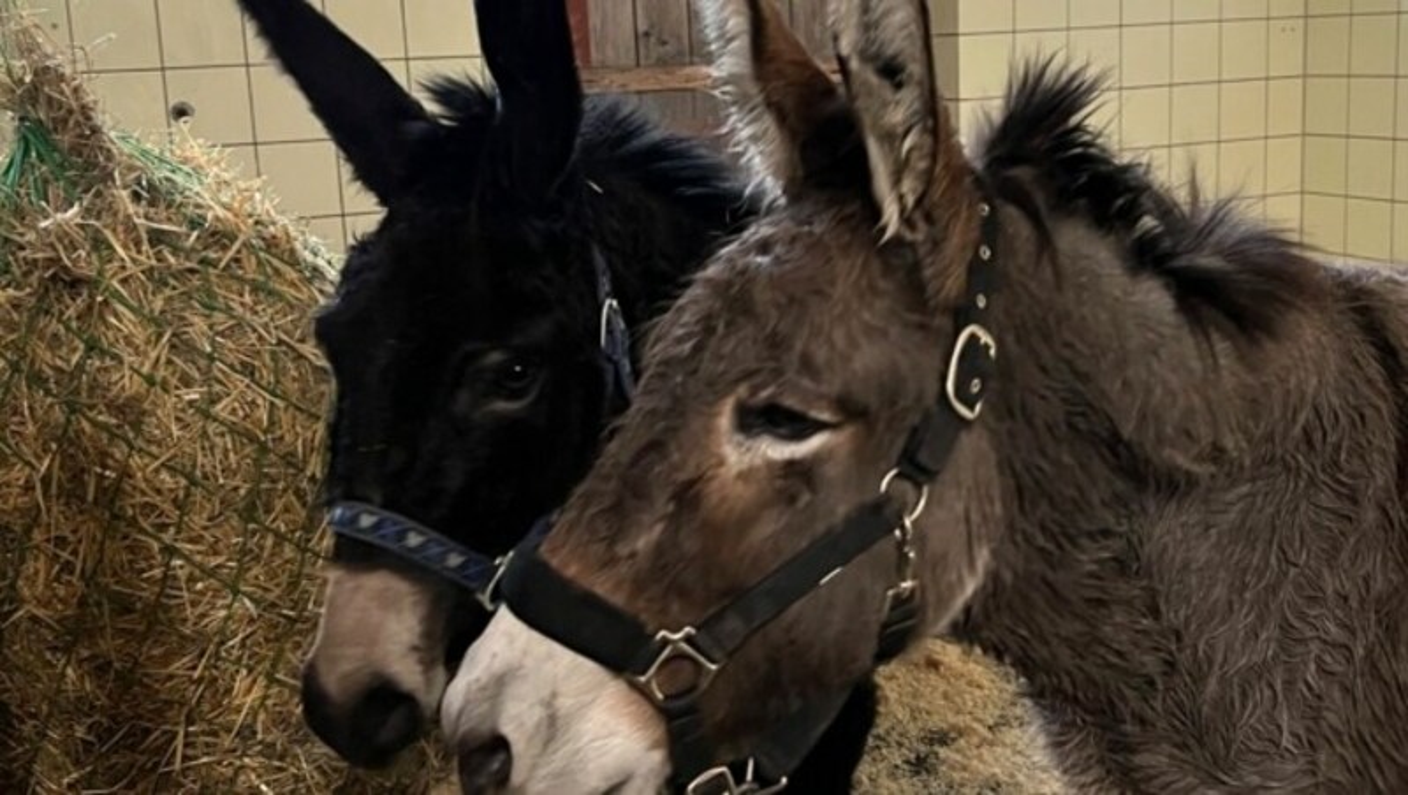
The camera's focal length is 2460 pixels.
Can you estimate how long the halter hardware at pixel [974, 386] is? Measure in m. The real-world length of the halter hardware at pixel [974, 386] comes to approximately 0.06 m.
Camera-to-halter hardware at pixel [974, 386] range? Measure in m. The halter hardware at pixel [974, 386] sits 1.51 m from the camera.
